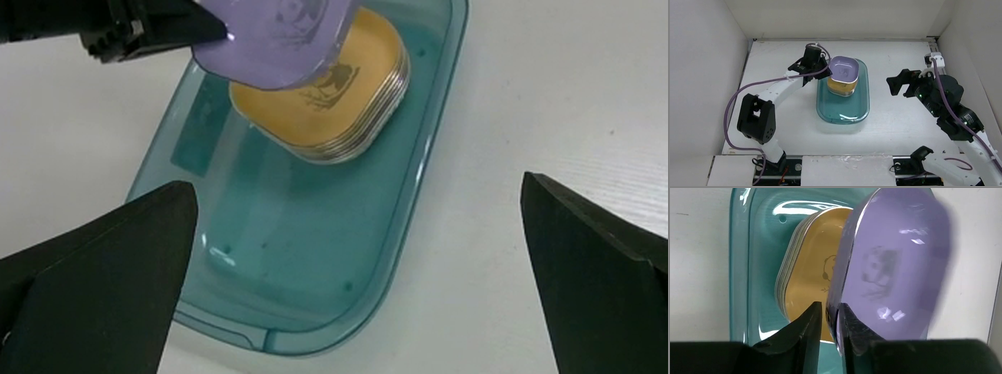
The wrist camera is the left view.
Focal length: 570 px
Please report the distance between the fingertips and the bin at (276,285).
My estimate: 0.386 m.
